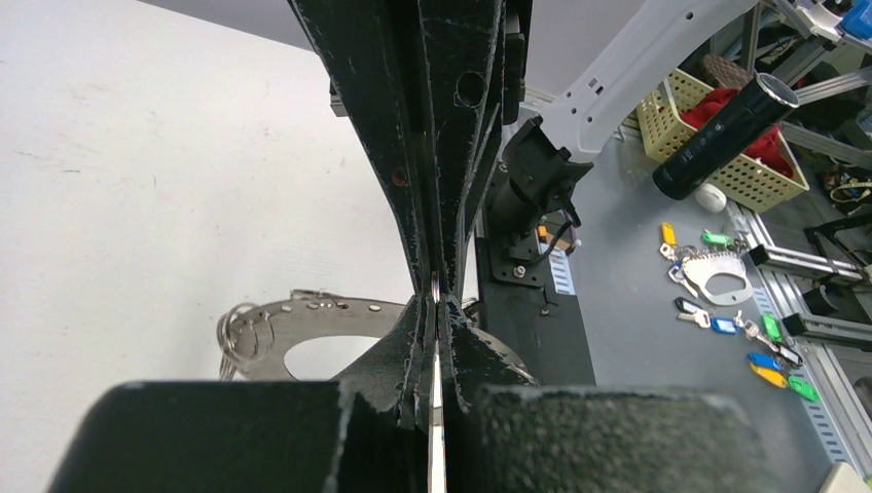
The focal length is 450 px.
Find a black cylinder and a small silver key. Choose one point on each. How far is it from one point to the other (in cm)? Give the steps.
Black cylinder: pixel (764, 102), depth ≈ 60.4 cm
Small silver key: pixel (697, 317), depth ≈ 60.4 cm
Gap across the image ≈ 30.9 cm
Depth gap = 60.4 - 60.4 = 0.0 cm
Distance = √(gap across the image² + depth gap²) = √(30.9² + 0.0²) = 30.9 cm
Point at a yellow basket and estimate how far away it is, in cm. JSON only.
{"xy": [755, 185], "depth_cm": 78.2}
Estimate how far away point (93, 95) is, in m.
0.464
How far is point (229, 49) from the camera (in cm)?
57.0
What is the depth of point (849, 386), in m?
0.637
